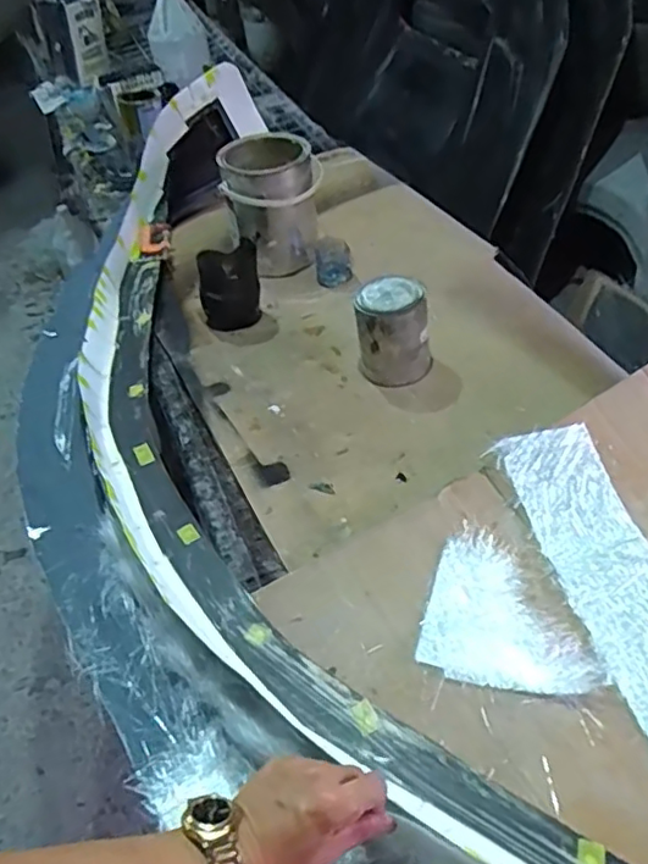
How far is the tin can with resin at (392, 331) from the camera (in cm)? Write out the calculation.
Endpoints: (385, 275), (398, 387)
True size ≈ 16.4 cm
Apparent size = √((398 − 385)² + (387 − 275)²) = 113 px
Focal length ≈ 690 px
Depth = focal length × true size ÷ apparent size = 690 × 16.4 ÷ 113 = 100.1 cm
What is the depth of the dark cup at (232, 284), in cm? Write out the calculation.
Endpoints: (242, 237), (251, 326)
True size ≈ 15.0 cm
Apparent size = √((251 − 242)² + (326 − 237)²) = 89 px
Depth = focal length × true size ÷ apparent size = 690 × 15.0 ÷ 89 = 116.3 cm
